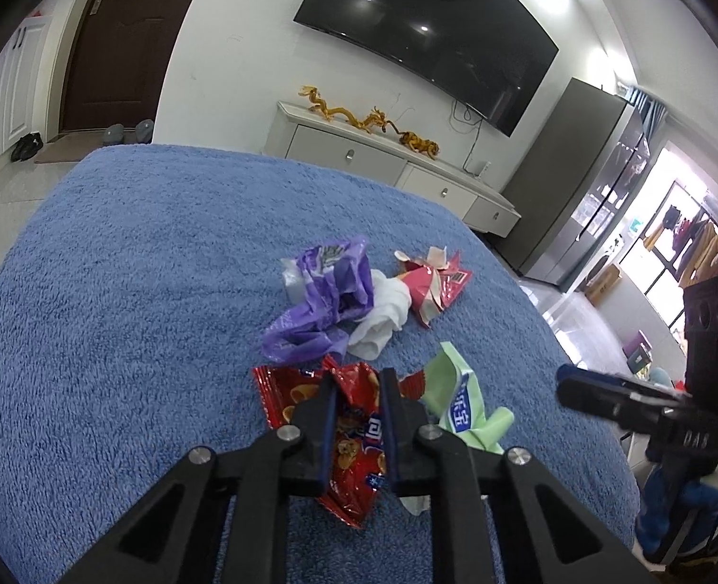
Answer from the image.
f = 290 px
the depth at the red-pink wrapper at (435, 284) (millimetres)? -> 219
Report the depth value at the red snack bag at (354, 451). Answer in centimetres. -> 11.0
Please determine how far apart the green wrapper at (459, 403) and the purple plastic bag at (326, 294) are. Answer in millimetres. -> 87
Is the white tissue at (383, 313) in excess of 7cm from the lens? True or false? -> true
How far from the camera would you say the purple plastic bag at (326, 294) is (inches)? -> 6.1
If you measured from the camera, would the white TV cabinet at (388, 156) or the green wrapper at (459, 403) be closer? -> green wrapper
